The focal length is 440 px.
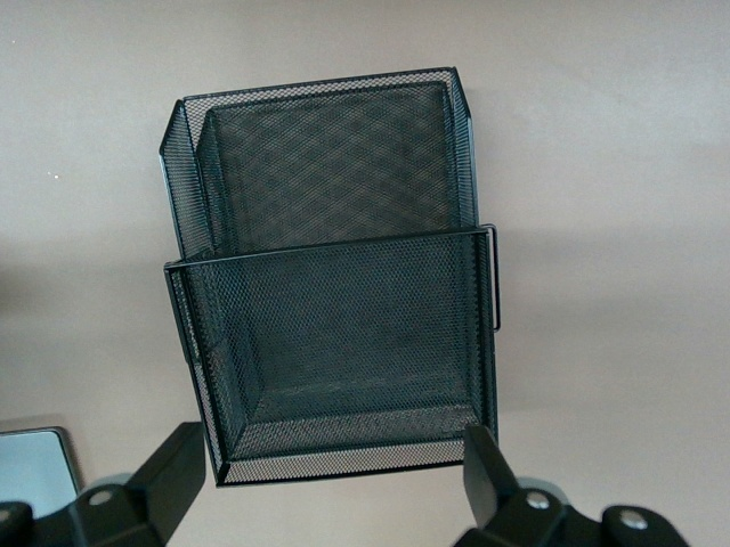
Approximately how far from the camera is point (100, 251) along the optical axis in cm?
48.7

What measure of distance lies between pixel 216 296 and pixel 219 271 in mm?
31

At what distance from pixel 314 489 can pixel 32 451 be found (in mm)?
348

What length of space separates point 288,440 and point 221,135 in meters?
0.316

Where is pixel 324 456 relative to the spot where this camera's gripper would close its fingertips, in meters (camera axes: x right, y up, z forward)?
(-0.028, -0.104, 0.233)

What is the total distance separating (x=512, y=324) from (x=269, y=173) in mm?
318

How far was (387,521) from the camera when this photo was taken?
0.560 metres

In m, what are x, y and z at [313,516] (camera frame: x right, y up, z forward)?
(-0.070, -0.308, 0.559)

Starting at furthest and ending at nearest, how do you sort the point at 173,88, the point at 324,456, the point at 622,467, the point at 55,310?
1. the point at 622,467
2. the point at 55,310
3. the point at 173,88
4. the point at 324,456

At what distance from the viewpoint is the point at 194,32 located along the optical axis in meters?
0.438

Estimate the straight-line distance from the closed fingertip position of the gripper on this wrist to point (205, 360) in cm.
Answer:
25.0

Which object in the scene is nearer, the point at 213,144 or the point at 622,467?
the point at 213,144

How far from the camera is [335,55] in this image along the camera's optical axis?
17.43 inches

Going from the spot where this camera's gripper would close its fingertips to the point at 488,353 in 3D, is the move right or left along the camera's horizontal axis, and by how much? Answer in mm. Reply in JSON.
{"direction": "right", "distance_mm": 111}

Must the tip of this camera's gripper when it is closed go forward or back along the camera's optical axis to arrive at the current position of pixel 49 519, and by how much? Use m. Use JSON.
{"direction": "back", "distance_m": 0.059}

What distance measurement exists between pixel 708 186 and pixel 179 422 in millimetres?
659

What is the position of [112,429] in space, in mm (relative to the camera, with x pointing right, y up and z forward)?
(-313, -189, 537)

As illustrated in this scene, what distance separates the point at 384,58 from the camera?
443 mm

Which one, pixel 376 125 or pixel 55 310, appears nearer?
pixel 376 125

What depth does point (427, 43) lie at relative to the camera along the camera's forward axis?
440mm

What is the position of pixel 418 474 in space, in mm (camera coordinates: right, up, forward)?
(62, -248, 545)

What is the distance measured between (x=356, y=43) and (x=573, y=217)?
0.956 feet

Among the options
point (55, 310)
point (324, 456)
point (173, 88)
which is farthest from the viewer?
point (55, 310)

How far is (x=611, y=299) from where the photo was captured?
1.633 feet

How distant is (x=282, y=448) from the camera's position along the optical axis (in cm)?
40.8

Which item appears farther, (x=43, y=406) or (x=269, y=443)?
(x=43, y=406)

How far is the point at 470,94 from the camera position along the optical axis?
0.451 metres
